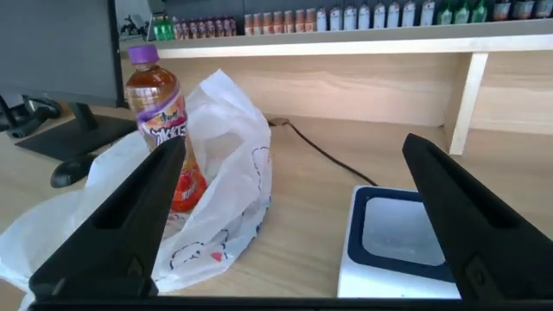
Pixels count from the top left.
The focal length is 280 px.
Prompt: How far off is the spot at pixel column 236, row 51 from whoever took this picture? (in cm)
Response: 50.8

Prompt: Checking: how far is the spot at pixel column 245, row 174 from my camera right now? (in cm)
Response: 34.5

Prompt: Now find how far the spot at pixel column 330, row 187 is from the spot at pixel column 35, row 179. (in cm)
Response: 52.4

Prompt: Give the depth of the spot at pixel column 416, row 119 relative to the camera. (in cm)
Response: 53.8

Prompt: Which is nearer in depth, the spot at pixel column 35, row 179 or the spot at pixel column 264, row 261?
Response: spot at pixel column 264, row 261

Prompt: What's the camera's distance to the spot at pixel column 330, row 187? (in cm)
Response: 40.5

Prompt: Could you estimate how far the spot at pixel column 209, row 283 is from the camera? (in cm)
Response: 28.6

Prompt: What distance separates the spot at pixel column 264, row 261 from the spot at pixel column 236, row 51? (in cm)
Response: 36.8

